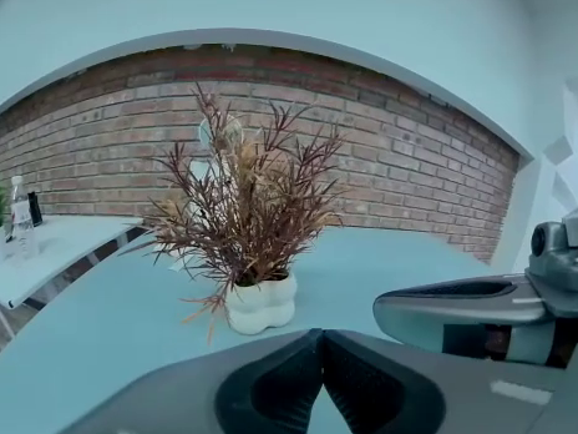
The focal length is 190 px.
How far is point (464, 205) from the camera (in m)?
0.92
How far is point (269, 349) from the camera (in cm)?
7.7
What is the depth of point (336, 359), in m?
0.09
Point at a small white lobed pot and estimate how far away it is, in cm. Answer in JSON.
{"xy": [260, 302], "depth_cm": 21.3}
